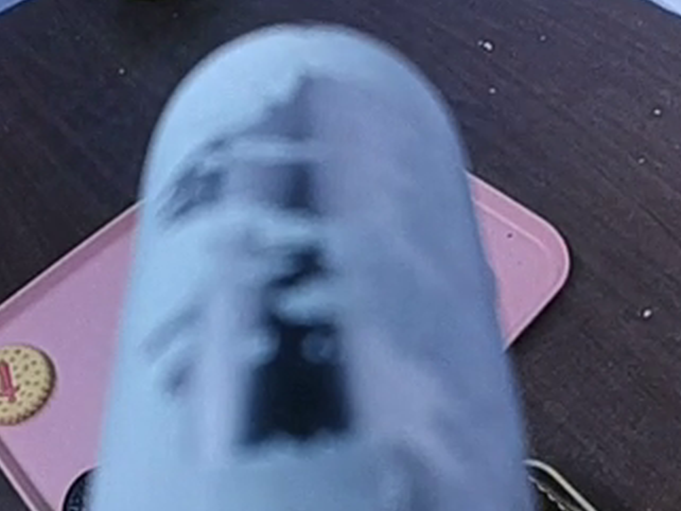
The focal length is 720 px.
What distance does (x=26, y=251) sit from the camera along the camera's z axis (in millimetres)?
421

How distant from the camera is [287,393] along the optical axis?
71 millimetres

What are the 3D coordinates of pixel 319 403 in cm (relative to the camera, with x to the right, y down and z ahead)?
(-0.2, 1.5, 7.0)

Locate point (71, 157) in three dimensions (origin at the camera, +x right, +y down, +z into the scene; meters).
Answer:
(-0.186, -0.068, 0.472)

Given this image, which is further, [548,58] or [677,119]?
[548,58]

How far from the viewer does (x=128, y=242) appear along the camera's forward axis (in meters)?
0.42

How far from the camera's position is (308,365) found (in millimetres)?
73

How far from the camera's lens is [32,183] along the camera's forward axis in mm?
459

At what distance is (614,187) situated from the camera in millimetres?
436

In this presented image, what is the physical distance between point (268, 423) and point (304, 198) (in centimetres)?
2.9

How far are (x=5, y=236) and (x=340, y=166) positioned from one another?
40.1 centimetres

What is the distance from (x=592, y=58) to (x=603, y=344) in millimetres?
256

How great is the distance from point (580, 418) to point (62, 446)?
10.29 inches

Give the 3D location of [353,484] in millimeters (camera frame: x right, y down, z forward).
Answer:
(1, 22, 65)

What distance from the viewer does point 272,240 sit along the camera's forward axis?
0.272 feet

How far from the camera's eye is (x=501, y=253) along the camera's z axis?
15.95 inches

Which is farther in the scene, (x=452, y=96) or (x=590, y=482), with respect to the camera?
(x=452, y=96)

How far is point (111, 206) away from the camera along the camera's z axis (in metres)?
0.44

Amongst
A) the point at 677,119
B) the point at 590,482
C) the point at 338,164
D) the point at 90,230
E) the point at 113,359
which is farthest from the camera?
the point at 677,119

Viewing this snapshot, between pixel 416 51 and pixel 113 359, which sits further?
pixel 416 51

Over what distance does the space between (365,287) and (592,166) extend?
40.7 cm

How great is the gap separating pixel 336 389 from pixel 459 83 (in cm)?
46.0

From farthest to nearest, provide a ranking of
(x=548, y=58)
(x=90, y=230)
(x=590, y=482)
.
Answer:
1. (x=548, y=58)
2. (x=90, y=230)
3. (x=590, y=482)
